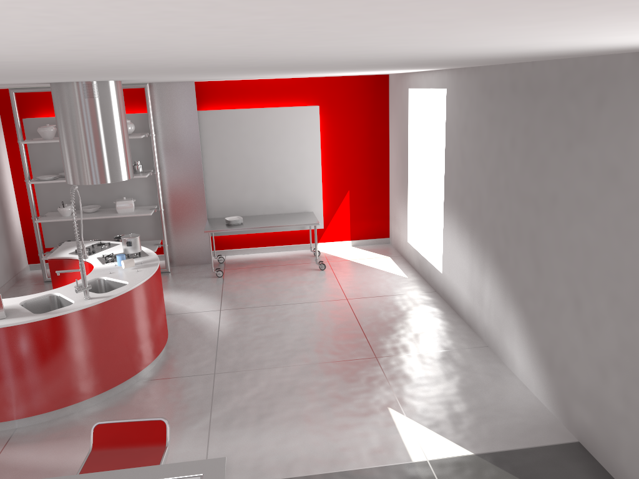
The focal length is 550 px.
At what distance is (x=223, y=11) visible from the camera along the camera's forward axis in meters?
0.81

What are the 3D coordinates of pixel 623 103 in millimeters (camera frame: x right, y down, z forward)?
(1755, -785, 3199)

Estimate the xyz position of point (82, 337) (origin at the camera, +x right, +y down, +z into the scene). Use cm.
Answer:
(-188, 77, 439)

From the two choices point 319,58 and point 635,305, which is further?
point 635,305

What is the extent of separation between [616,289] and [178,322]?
4436 millimetres

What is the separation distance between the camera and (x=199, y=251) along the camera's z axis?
811 centimetres

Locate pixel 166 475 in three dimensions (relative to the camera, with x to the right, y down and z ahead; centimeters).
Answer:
(-62, 95, 223)

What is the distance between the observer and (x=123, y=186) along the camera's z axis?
25.6 ft

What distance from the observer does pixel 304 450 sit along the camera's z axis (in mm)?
3918

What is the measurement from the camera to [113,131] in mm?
5299

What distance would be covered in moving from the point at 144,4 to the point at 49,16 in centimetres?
18

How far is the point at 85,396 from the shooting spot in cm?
449

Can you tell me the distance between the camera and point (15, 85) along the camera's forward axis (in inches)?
228

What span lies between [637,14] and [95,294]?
4.41 meters

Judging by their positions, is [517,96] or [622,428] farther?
[517,96]

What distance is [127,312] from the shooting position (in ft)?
15.5

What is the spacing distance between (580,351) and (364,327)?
244 cm

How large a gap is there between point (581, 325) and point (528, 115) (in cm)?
163

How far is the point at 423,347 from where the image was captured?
5361mm

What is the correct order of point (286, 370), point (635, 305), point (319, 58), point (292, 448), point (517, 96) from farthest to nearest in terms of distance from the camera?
point (286, 370), point (517, 96), point (292, 448), point (635, 305), point (319, 58)

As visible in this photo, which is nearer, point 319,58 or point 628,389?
point 319,58

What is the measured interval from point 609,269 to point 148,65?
2.89 meters

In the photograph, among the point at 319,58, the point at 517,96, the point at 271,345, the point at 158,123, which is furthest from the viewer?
the point at 158,123
